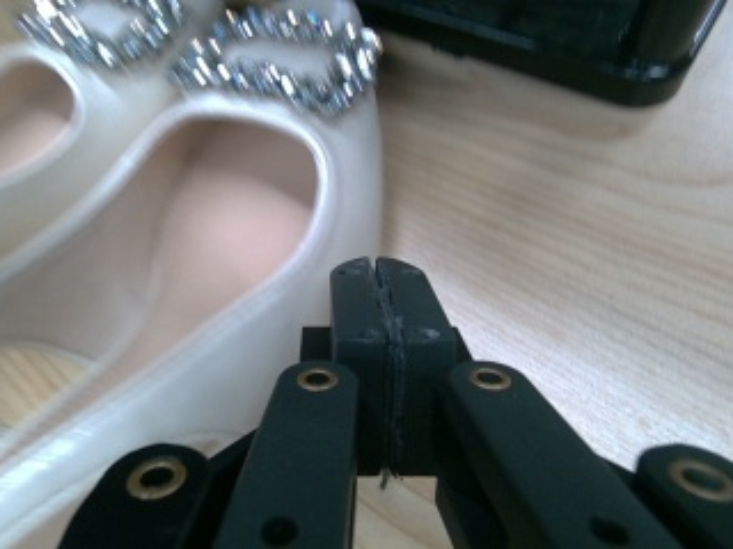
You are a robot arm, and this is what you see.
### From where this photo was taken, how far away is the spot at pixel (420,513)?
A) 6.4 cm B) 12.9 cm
B

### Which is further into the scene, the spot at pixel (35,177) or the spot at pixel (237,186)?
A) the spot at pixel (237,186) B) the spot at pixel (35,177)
A

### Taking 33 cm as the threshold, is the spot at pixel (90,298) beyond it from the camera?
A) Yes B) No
B

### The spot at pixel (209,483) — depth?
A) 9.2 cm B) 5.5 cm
B

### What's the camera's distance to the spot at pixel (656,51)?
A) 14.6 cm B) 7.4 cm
A

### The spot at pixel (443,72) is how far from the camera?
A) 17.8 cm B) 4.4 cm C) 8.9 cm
A

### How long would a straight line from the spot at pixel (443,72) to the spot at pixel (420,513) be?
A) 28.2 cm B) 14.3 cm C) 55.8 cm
B

